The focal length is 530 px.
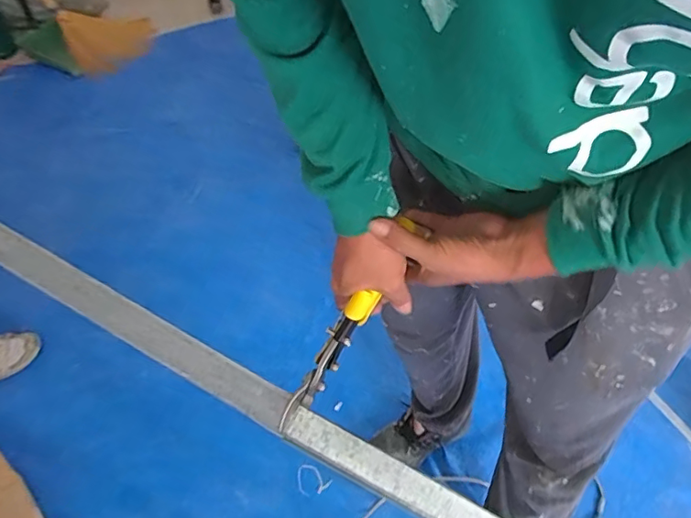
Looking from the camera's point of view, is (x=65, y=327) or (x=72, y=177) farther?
(x=72, y=177)

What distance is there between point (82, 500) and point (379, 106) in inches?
43.00

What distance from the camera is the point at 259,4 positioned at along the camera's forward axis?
36.2 centimetres

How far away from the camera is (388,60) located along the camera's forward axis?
313 mm

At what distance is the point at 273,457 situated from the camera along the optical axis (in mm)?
1158

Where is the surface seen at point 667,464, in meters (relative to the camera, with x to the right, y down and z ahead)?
(0.711, 0.452, 1.071)

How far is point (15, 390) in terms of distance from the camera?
133.2cm

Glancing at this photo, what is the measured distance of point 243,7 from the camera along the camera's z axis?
36.4 cm

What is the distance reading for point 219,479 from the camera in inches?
45.16

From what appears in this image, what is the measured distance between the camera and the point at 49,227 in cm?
172.6

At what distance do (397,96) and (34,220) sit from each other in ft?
5.610

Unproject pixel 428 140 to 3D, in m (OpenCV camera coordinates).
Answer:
(0.060, -0.084, 0.374)

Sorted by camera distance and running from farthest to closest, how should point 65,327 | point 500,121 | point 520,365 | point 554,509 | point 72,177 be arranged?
point 72,177
point 65,327
point 554,509
point 520,365
point 500,121

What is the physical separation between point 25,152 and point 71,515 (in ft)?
4.385

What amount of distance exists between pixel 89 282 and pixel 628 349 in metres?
0.597

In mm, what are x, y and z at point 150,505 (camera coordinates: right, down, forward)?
(-397, 511, 1120)

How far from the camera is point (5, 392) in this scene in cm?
132.6

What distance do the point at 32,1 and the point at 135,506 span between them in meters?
2.161

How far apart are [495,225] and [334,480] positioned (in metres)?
0.811

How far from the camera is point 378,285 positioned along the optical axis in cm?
50.6

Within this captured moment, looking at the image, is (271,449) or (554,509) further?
(271,449)

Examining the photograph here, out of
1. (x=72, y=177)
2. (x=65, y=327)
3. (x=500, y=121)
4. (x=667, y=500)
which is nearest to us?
(x=500, y=121)

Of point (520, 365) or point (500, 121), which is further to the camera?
point (520, 365)
